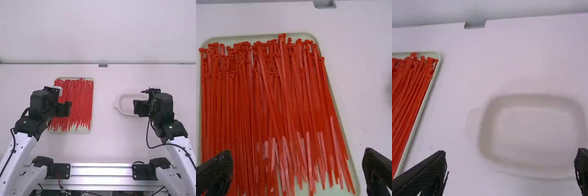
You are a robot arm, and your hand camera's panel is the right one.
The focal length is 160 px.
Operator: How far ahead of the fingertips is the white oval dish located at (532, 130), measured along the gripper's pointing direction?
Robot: Roughly 0.178 metres ahead of the tips.
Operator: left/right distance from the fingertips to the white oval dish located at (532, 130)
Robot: Maybe 0.040 metres right.
